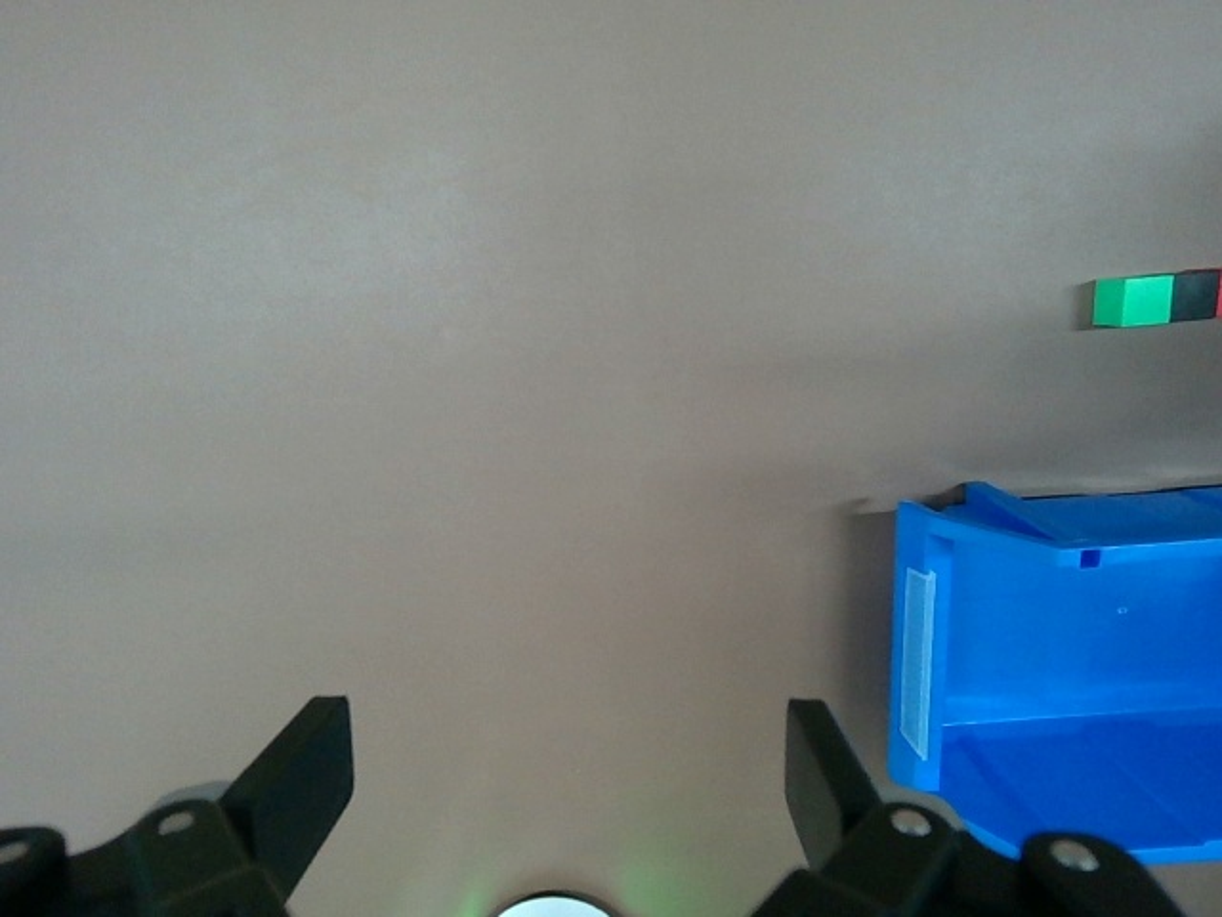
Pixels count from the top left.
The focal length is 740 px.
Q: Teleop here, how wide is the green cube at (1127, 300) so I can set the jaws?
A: 0.035 m
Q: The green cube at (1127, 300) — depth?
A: 0.541 m
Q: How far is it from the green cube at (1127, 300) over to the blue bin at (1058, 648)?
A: 0.293 m
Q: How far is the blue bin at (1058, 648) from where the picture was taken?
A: 0.631 m
